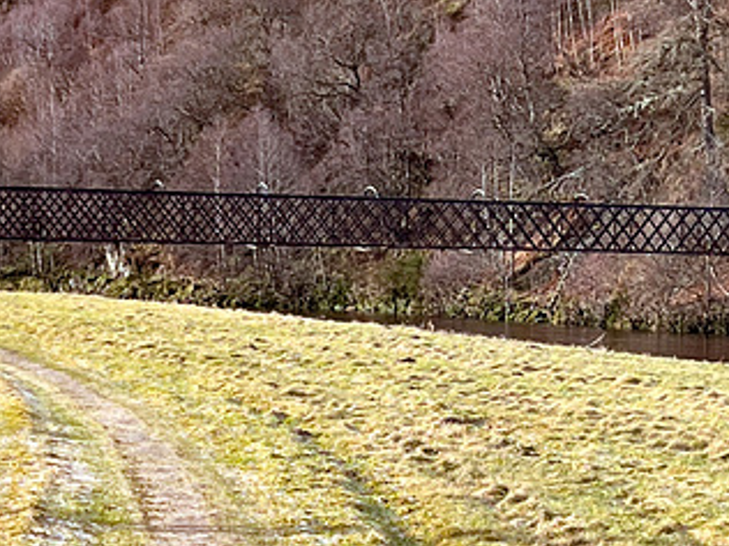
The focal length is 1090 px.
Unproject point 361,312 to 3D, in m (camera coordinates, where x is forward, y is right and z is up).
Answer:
(54.31, -0.18, -1.96)

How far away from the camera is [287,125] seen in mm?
76282

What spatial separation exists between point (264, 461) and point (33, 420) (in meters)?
3.38

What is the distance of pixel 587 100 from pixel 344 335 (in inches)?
1718

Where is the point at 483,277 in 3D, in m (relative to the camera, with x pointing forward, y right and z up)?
(57.49, 6.24, -0.26)

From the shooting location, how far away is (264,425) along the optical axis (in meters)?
13.4

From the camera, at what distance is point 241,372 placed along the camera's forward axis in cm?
1774

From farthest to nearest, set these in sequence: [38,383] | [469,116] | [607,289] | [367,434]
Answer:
1. [469,116]
2. [607,289]
3. [38,383]
4. [367,434]

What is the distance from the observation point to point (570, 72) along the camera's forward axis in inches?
2897

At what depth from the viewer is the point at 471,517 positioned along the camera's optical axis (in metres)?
9.37

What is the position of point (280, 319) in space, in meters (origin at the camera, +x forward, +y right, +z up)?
(28.70, -2.22, -1.22)

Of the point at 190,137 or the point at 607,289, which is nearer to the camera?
the point at 607,289

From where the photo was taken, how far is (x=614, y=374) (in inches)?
742

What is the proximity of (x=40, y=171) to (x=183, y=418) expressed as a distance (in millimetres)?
66587

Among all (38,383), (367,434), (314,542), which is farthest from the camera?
(38,383)

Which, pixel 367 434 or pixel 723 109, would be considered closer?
pixel 367 434

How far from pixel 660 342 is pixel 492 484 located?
30377 millimetres

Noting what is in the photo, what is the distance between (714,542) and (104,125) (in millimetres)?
72920

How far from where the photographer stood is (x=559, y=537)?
28.8 ft

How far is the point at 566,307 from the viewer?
1976 inches

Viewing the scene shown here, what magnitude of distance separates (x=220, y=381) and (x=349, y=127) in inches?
2221

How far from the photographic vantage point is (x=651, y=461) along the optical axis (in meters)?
11.8

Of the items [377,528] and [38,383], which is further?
[38,383]
